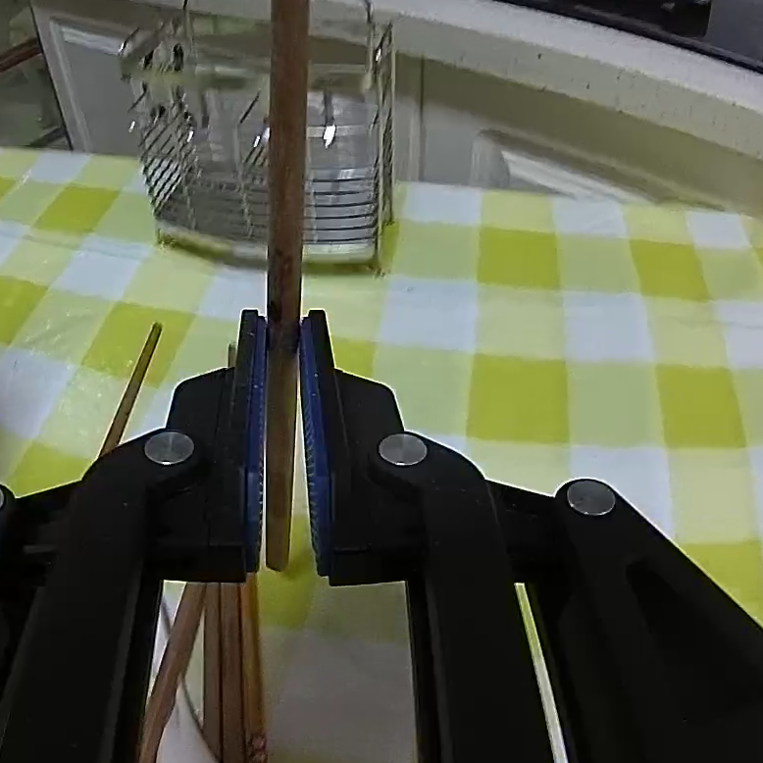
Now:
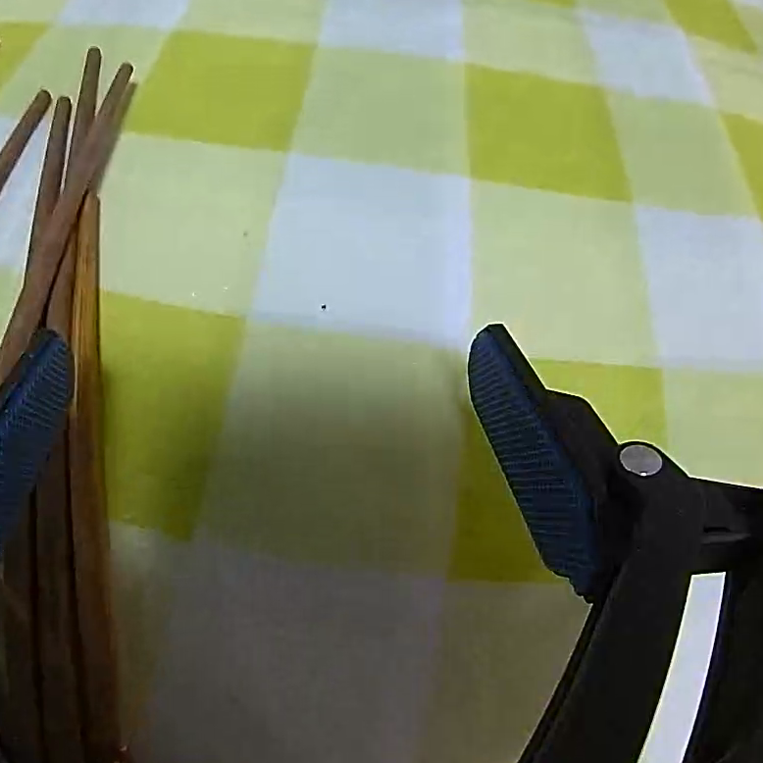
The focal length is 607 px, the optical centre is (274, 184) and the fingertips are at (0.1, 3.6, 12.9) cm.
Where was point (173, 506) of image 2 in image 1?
[292, 614]
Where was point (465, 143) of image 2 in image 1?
[466, 412]
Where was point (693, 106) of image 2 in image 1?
[636, 363]
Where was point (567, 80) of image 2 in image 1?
[542, 358]
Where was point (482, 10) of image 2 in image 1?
[491, 303]
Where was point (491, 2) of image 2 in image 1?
[499, 294]
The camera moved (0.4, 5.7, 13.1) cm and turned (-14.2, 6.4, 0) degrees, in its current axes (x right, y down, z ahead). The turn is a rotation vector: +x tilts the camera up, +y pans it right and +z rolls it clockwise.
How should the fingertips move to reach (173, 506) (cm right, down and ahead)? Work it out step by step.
Same point in image 1: (292, 614)
Lens distortion: too large to triangulate
Estimated depth ≈ 11.8 cm
Right of the camera ≈ -2.2 cm
Down from the camera ≈ 7.0 cm
Offset = (right, down, depth) - fingertips = (-2.2, 7.0, 11.8) - (0.1, 3.6, 12.9) = (-2.3, 3.4, -1.1) cm
Would the fingertips close on that exact spot? no
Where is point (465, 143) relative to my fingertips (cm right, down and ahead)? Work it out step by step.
Same point in image 1: (466, 412)
Lens distortion: too large to triangulate
Estimated depth ≈ 18.8 cm
Right of the camera ≈ 6.1 cm
Down from the camera ≈ -1.3 cm
Offset = (right, down, depth) - fingertips = (6.1, -1.3, 18.8) - (0.1, 3.6, 12.9) = (6.0, -4.9, 5.9) cm
Would the fingertips close on that exact spot? no
